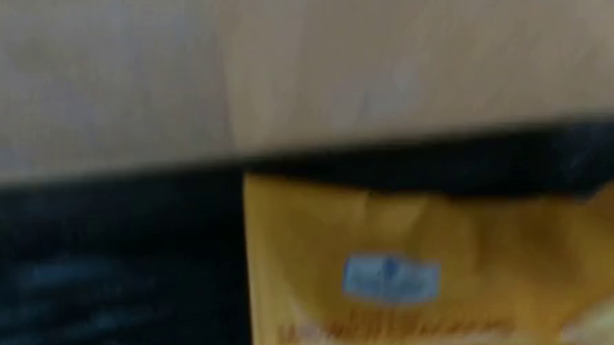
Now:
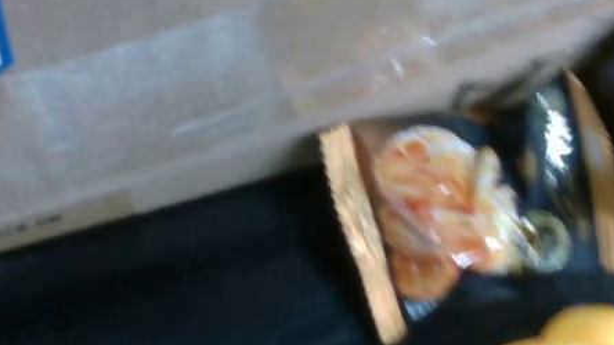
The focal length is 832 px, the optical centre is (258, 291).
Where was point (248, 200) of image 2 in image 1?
out of view
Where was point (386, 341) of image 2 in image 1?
out of view
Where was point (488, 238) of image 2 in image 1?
out of view
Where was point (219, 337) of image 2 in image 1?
out of view
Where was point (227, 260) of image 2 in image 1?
out of view
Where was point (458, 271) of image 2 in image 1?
out of view
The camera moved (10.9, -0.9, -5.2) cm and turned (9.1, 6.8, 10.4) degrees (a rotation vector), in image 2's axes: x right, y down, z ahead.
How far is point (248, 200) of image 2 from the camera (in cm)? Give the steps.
Same point in image 1: out of view, so can't triangulate
Depth by eye: about 22.3 cm
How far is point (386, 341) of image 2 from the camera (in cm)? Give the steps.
Same point in image 1: out of view, so can't triangulate
Depth by eye: about 21.3 cm
